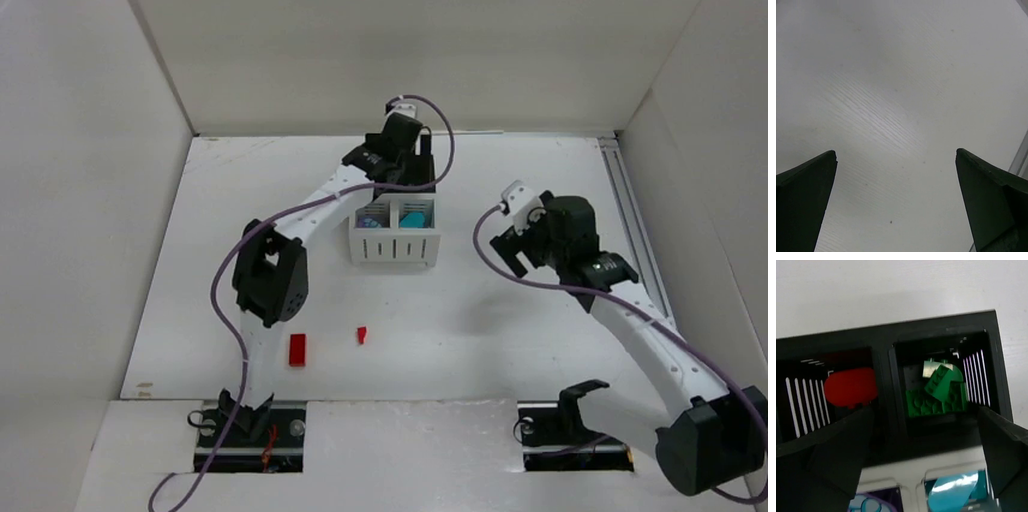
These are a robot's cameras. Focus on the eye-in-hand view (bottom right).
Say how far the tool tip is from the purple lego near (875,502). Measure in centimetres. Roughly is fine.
Roughly 12 cm.
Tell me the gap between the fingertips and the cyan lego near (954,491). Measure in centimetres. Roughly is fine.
Roughly 10 cm.
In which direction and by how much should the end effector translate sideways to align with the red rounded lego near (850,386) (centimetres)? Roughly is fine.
8 cm left.
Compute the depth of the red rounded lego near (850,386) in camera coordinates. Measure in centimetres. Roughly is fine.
Roughly 22 cm.
